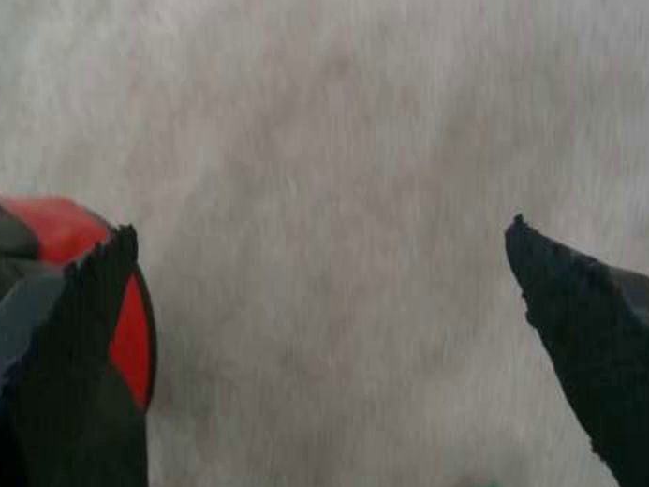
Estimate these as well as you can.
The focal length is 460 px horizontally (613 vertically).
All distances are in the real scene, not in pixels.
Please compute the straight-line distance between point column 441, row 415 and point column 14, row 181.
Best guess: 0.658 meters.
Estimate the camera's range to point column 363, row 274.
Looks like 0.424 meters.
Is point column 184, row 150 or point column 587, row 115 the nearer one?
Point column 587, row 115 is in front.
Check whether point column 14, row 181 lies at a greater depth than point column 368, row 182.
Yes.
